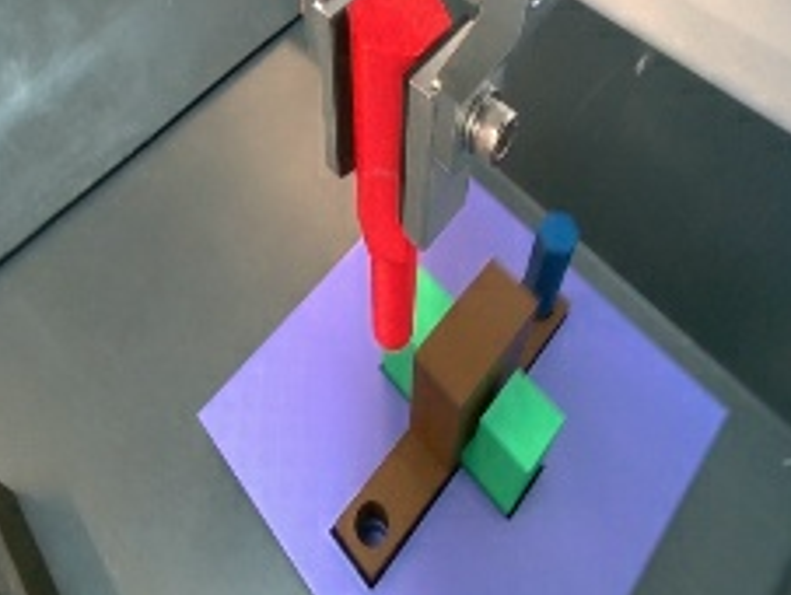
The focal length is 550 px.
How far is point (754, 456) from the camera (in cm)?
36.5
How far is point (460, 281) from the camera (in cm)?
36.4
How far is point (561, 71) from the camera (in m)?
0.395
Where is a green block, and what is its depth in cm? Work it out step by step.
Pixel: (509, 446)
Edge pixels: (483, 486), (540, 394)
Size in the image = sqrt((540 - 483)^2 + (486 - 394)^2) = 108 px
True size ≈ 5.6 cm
Distance = focal length * true size / size in the image = 550 * 5.6 / 108 = 28.5 cm
